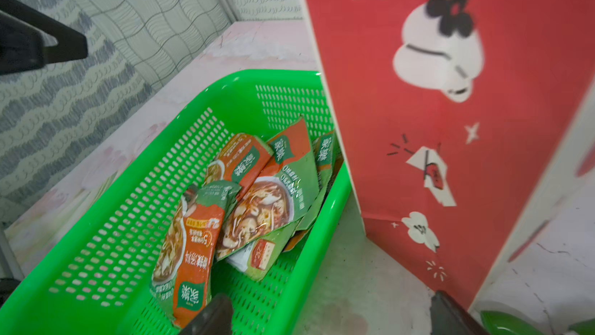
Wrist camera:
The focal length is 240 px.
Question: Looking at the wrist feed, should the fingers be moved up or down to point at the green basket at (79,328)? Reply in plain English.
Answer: Going by the hand-eye camera, the hand must shift toward the green basket down.

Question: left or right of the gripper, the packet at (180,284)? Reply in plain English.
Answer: To bring the tool in line with the packet at (180,284), nudge it left.

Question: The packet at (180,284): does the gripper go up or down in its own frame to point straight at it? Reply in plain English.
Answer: In the gripper frame, the vertical direction toward the packet at (180,284) is down.

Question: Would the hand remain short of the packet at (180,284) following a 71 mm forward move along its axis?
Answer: Yes.

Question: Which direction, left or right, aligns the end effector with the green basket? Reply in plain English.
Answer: Relative to my fingers, the green basket is on my left.

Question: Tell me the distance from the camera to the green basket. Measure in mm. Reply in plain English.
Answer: The distance between the lens and the green basket is 248 mm.

